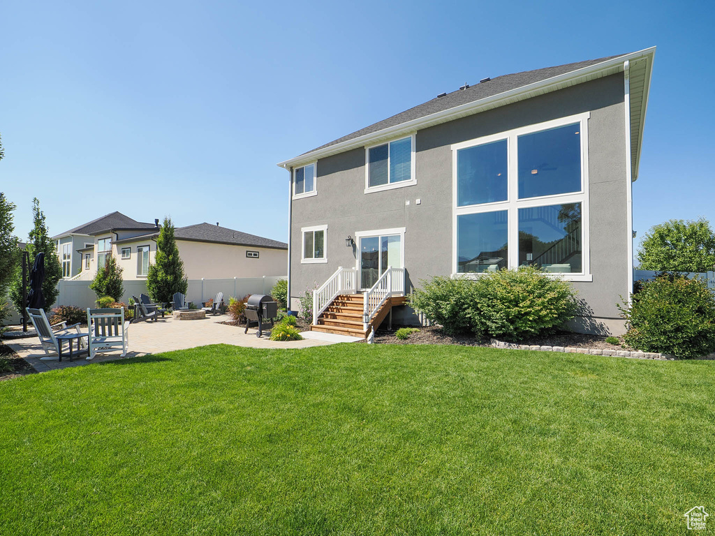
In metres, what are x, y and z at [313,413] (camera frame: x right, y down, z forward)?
(-0.51, 1.71, 3.93)

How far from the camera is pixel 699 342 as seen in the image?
635 centimetres

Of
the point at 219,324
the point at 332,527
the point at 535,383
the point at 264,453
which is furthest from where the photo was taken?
the point at 219,324

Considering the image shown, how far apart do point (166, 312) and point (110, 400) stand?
12745 mm

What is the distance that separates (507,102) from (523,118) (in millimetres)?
662

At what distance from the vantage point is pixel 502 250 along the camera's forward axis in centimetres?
948

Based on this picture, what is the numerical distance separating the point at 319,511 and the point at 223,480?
0.86 meters

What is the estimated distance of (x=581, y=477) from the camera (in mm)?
2719

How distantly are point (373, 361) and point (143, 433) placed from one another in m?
3.91

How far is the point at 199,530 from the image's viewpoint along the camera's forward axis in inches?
84.0

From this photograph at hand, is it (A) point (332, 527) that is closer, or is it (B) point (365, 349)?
(A) point (332, 527)

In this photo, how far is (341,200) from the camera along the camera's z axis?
43.3 ft

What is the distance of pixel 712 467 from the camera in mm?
2840

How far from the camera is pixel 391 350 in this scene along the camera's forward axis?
7570 millimetres

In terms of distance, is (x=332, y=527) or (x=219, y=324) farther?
(x=219, y=324)

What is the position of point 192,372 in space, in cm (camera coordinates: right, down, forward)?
(-280, 177, 569)

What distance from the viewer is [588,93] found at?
840 cm

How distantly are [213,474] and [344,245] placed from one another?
10.6 m

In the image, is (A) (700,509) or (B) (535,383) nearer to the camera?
(A) (700,509)

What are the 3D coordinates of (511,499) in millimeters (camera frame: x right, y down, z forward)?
(1122, 1686, 2441)

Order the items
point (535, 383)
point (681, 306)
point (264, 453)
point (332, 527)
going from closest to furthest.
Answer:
point (332, 527), point (264, 453), point (535, 383), point (681, 306)

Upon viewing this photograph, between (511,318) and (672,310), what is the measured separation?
2.84m

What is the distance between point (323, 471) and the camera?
2.77 meters
